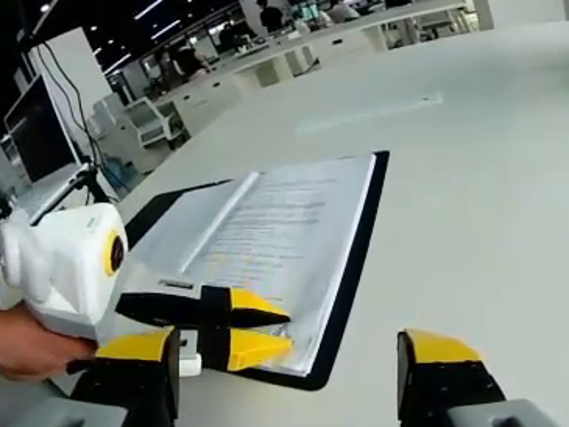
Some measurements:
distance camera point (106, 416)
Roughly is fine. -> It's roughly 6 cm from the lens.
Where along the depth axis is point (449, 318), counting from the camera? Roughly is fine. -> Estimated at 20 cm.
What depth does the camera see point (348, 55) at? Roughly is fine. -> I'd estimate 222 cm.
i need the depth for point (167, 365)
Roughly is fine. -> I'd say 8 cm.
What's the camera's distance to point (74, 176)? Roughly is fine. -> Somewhere near 60 cm.
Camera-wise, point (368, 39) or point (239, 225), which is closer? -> Looks like point (239, 225).
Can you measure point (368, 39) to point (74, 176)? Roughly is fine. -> Somewhere around 224 cm.
